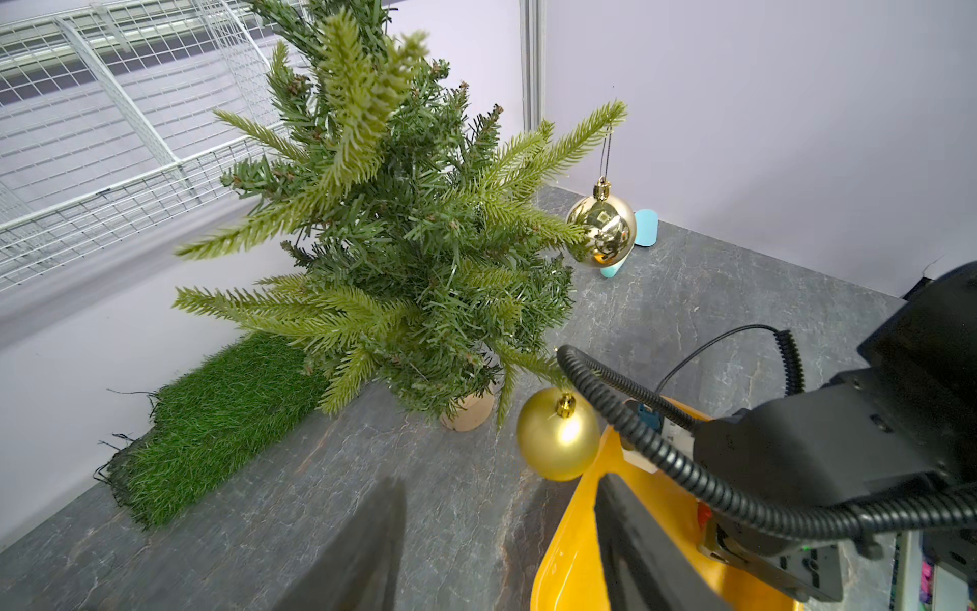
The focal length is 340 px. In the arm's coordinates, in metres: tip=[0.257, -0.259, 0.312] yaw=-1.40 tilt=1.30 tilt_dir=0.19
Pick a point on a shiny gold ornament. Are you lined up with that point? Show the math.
Shiny gold ornament: at (602, 211)
Going straight down, the gripper lands: below the picture
Offset right in the picture: about 0.084 m
Offset up in the picture: about 0.208 m
Picture right, in the arm's axes = (cos(yaw), sin(yaw)) = (cos(-1.40), sin(-1.40)) = (0.170, -0.985)
Picture up, in the arm's axes = (-sin(yaw), cos(yaw)) = (0.985, 0.170)
Move = offset right * picture right + offset up * picture up = 0.084 * (0.170, -0.985) + 0.208 * (0.985, 0.170) = (0.219, -0.047) m
New position = tip + move = (0.257, -0.259) + (0.219, -0.047) = (0.476, -0.306) m
Length of the move = sqrt(0.219^2 + (-0.047)^2) = 0.224 m
Lined up (within 0.02 m)? 0.224 >= 0.02, so no
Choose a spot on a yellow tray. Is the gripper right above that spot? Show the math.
Yellow tray: at (568, 586)
Going straight down, the gripper lands: below the picture
Offset right in the picture: about 0.040 m
Offset up in the picture: about 0.032 m
Picture right, in the arm's axes = (cos(yaw), sin(yaw)) = (cos(-1.40), sin(-1.40)) = (0.170, -0.985)
Picture up, in the arm's axes = (-sin(yaw), cos(yaw)) = (0.985, 0.170)
Move = offset right * picture right + offset up * picture up = 0.040 * (0.170, -0.985) + 0.032 * (0.985, 0.170) = (0.038, -0.034) m
New position = tip + move = (0.257, -0.259) + (0.038, -0.034) = (0.295, -0.293) m
Length of the move = sqrt(0.038^2 + (-0.034)^2) = 0.051 m
Lined up (within 0.02 m)? 0.051 >= 0.02, so no
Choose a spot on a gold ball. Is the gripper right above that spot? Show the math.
Gold ball: at (557, 429)
Going straight down, the gripper lands: below the picture
Offset right in the picture: about 0.033 m
Offset up in the picture: about 0.078 m
Picture right, in the arm's axes = (cos(yaw), sin(yaw)) = (cos(-1.40), sin(-1.40)) = (0.170, -0.985)
Picture up, in the arm's axes = (-sin(yaw), cos(yaw)) = (0.985, 0.170)
Move = offset right * picture right + offset up * picture up = 0.033 * (0.170, -0.985) + 0.078 * (0.985, 0.170) = (0.082, -0.019) m
New position = tip + move = (0.257, -0.259) + (0.082, -0.019) = (0.339, -0.278) m
Length of the move = sqrt(0.082^2 + (-0.019)^2) = 0.084 m
Lined up (within 0.02 m)? 0.084 >= 0.02, so no
